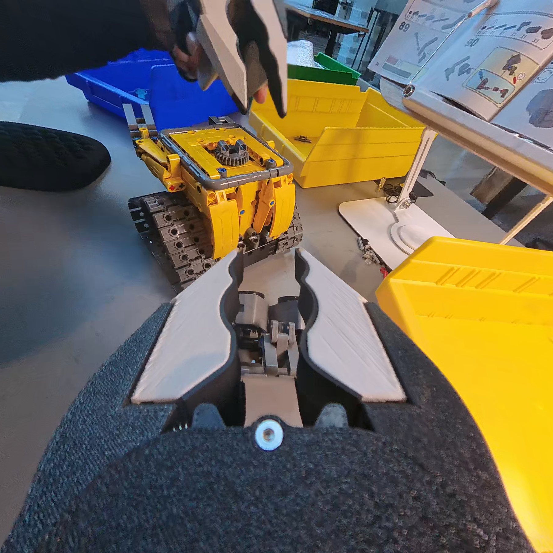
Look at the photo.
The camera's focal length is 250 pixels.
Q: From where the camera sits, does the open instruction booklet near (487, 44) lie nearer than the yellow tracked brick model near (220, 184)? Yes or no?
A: no
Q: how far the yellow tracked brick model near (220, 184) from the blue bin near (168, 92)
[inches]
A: about 13.7 inches
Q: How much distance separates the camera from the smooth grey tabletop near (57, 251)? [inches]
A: about 9.7 inches
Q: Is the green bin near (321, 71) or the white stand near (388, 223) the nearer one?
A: the white stand
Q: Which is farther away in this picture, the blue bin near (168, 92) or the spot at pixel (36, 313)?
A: the blue bin near (168, 92)
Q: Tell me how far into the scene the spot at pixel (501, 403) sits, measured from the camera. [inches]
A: about 9.3 inches
